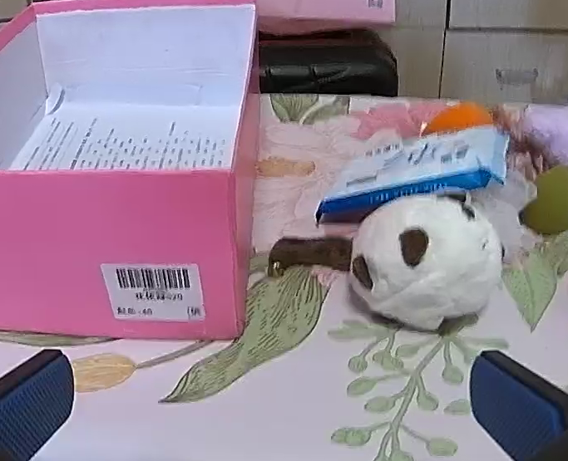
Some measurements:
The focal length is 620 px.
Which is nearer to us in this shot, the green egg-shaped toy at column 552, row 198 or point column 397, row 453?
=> point column 397, row 453
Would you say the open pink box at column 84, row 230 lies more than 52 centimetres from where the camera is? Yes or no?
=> no
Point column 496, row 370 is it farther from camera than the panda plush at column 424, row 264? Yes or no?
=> no
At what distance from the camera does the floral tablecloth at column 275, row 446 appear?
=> approx. 28.0 centimetres
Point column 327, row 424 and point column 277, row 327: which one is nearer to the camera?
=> point column 327, row 424
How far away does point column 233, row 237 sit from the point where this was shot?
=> approx. 28.7 centimetres
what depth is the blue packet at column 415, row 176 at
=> approx. 38.2 centimetres
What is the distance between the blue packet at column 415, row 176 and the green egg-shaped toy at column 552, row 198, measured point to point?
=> approx. 10.4 centimetres
